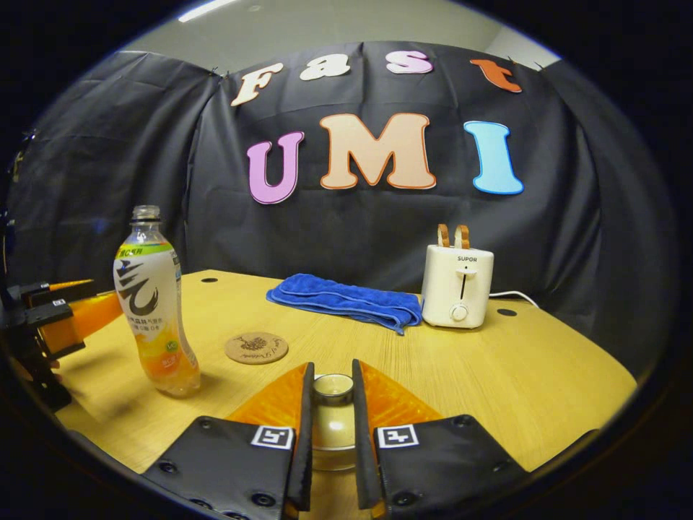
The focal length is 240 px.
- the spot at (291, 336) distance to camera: 35.3cm
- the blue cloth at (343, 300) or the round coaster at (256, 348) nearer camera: The round coaster
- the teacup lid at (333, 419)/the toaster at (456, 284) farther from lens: The toaster
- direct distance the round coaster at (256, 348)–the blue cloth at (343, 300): 24.4cm
